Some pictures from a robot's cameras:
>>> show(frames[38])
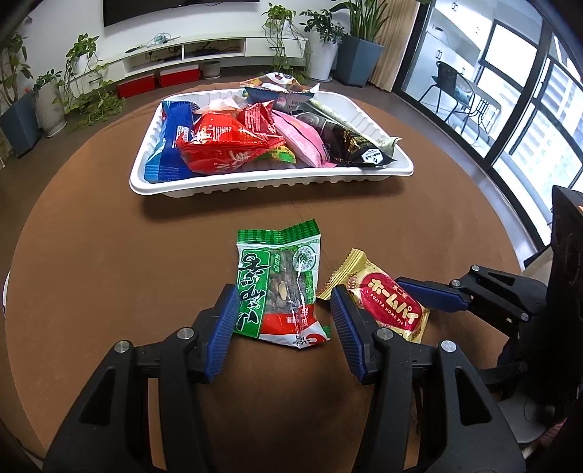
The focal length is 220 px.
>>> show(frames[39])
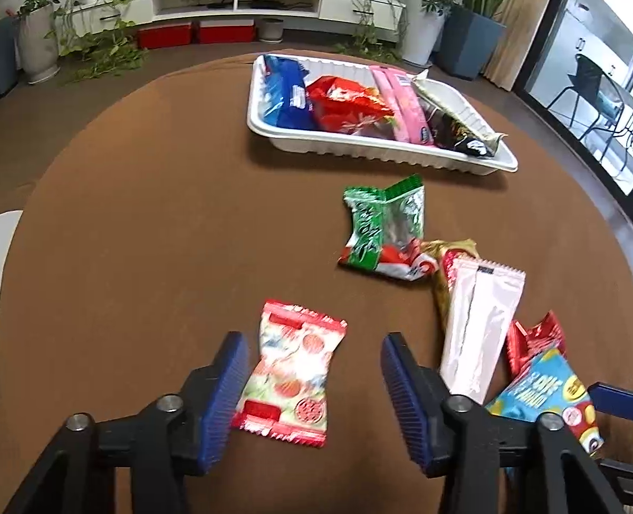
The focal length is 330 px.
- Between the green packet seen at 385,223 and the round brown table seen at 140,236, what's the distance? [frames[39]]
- 177 mm.
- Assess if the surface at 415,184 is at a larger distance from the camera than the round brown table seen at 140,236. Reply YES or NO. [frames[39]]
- YES.
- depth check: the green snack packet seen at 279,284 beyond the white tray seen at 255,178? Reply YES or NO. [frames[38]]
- NO.
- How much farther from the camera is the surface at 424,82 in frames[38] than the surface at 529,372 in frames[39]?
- 1886 mm.
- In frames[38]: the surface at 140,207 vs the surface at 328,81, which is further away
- The surface at 328,81.
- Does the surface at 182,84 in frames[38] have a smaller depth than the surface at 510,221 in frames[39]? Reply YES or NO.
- NO.
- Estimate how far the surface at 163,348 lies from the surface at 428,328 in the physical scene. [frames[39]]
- 164 mm.
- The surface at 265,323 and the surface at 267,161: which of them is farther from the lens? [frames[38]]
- The surface at 267,161.
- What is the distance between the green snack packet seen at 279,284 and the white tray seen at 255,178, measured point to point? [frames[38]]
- 85 mm.
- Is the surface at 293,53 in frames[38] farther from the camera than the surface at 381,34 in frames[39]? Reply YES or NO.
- NO.
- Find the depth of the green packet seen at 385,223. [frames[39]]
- 233 mm.
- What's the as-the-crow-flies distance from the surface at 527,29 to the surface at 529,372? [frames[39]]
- 3060 mm.
